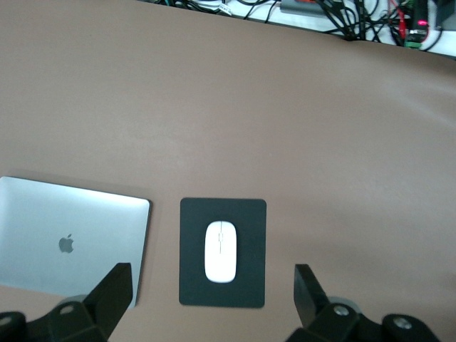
how wide the white mouse at (221,249) is in centimeters? Approx. 5.7 cm
From the image, estimate how long the white mouse at (221,249) really is. (Unit: centimeters) Approx. 11.3 cm
how far away is the white mouse at (221,249) from the camera in this shot
(Unit: centimeters) Approx. 50.2 cm
